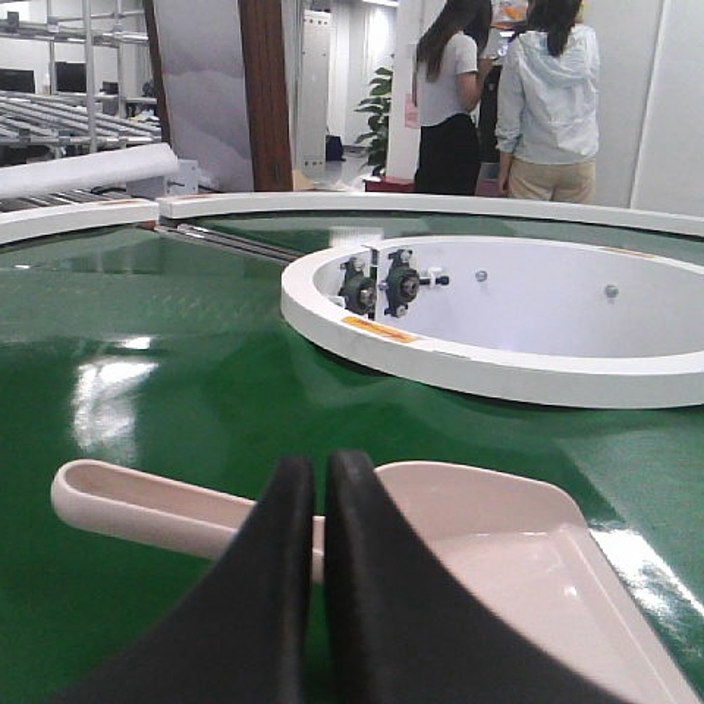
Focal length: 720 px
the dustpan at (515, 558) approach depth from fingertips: 227 mm.
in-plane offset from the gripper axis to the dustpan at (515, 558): Right by 115 mm, then down by 203 mm.
